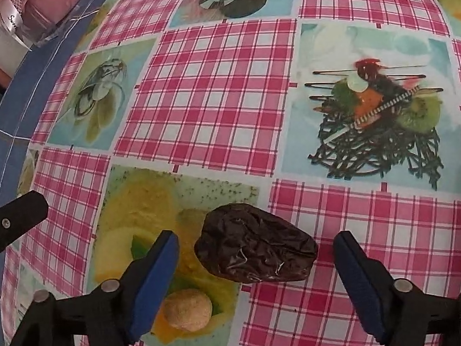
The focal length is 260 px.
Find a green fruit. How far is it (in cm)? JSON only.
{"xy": [420, 117], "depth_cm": 13.0}
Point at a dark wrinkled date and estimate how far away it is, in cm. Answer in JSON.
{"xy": [246, 245], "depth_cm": 10.3}
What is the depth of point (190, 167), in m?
0.15
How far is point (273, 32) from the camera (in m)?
0.17
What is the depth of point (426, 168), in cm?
12.1
